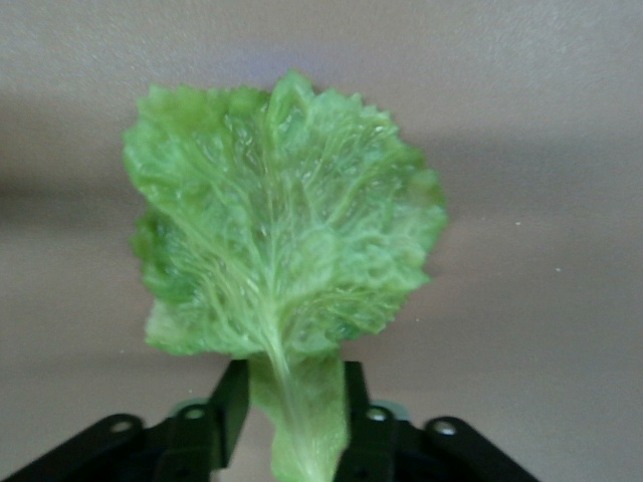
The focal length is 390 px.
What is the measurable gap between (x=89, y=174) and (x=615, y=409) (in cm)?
25.8

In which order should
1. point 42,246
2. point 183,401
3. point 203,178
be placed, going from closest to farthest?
point 203,178 → point 42,246 → point 183,401

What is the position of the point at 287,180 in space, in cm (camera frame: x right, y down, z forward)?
(-1.2, -2.0, 12.7)

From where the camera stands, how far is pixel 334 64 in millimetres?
136

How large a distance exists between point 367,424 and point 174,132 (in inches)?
4.17

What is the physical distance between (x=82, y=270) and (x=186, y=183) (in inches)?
2.72

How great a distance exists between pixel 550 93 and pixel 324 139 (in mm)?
87

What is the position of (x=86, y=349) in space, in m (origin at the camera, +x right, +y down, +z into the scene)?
(-0.102, 0.046, 0.166)

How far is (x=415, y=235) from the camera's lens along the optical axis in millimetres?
140

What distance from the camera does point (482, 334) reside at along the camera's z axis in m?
0.17

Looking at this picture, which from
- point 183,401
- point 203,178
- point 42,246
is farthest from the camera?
point 183,401

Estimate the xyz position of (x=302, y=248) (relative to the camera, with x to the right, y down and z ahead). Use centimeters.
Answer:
(-0.7, 0.2, 13.0)

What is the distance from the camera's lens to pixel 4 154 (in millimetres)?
140

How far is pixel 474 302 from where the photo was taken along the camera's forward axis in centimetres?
16.7

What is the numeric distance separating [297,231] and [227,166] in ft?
0.10

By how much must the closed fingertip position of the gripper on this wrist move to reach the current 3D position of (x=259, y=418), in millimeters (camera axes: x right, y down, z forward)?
(-19, 22, 16)

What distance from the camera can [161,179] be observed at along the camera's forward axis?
0.396 ft

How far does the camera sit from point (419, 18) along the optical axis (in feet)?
0.44

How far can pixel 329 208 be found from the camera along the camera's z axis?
0.13 metres

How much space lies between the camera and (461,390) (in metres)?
0.18

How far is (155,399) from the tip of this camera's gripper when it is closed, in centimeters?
6.7

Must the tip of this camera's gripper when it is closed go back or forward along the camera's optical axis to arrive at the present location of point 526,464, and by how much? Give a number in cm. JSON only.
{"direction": "forward", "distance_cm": 3.4}

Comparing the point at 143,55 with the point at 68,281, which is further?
the point at 68,281

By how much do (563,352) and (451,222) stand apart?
8.6 cm

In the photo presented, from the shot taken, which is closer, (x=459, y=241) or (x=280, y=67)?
(x=280, y=67)

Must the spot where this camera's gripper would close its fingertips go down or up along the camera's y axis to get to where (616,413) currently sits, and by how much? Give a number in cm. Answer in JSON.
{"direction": "down", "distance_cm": 2.4}
